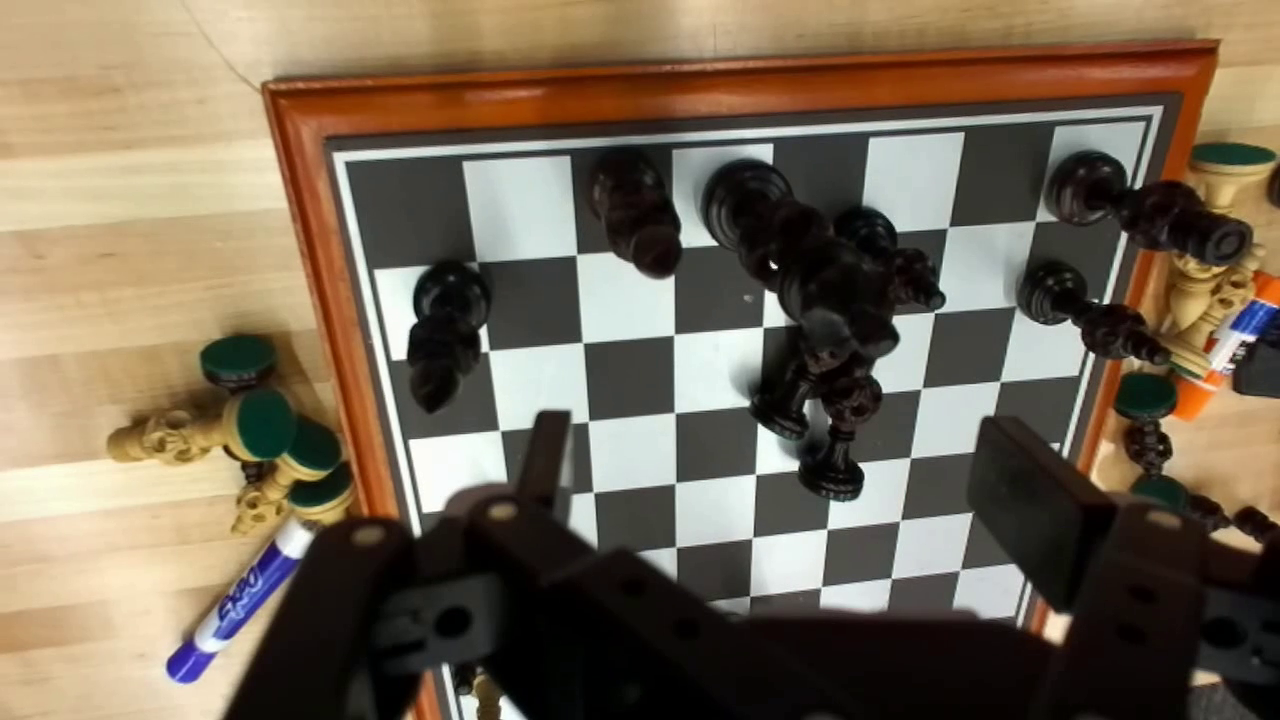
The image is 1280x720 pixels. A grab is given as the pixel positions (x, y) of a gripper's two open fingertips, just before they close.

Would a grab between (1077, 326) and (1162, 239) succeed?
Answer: No

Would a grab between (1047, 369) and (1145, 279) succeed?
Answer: Yes

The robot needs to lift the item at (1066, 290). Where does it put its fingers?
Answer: [[1057, 361], [1125, 275]]

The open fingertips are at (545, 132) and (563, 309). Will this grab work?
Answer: No

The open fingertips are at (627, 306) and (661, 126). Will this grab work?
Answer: Yes

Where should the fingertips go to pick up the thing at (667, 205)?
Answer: [[565, 227], [718, 212]]

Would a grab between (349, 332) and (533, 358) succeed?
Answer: Yes

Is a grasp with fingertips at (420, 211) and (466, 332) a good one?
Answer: No

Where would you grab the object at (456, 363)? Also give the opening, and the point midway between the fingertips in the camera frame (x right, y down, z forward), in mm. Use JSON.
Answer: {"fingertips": [[388, 339], [497, 360]], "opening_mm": 36, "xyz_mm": [-66, -4, 246]}

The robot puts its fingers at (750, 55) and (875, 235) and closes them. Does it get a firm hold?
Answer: No

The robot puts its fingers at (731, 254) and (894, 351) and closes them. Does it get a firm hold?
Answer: Yes

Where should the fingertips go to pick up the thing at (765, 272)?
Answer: [[731, 296], [930, 259]]

